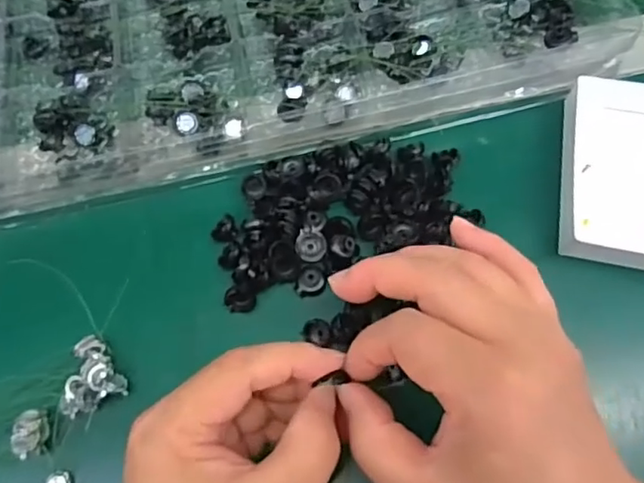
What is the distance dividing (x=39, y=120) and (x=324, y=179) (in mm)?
164

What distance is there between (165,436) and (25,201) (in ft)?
0.657

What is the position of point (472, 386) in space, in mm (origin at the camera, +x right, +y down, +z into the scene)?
(47, 44, 189)

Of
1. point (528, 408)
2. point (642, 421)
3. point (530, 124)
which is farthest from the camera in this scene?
point (530, 124)

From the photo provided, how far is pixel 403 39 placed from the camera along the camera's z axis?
328 millimetres

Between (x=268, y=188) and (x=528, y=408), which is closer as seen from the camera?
(x=528, y=408)

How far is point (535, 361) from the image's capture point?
7.65 inches

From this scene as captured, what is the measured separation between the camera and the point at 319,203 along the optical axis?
0.317 m

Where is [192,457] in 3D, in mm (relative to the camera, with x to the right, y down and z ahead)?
(-44, 71, 202)

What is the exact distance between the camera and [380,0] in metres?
0.342

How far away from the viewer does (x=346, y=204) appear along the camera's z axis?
324mm

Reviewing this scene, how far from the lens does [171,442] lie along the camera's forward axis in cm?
20.1

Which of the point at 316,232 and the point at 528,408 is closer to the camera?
the point at 528,408

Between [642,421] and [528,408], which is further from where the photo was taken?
[642,421]

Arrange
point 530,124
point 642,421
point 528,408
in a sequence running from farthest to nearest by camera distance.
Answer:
point 530,124 > point 642,421 > point 528,408

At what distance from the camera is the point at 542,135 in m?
0.332

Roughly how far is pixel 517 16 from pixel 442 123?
0.078m

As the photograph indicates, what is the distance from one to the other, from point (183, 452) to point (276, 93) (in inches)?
8.15

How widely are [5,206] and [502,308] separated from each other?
11.05 inches

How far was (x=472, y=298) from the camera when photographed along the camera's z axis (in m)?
0.210

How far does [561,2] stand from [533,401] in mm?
255

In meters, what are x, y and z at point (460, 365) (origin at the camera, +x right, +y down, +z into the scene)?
(0.044, 0.039, 0.193)

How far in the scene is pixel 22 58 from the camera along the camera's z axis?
0.350 metres
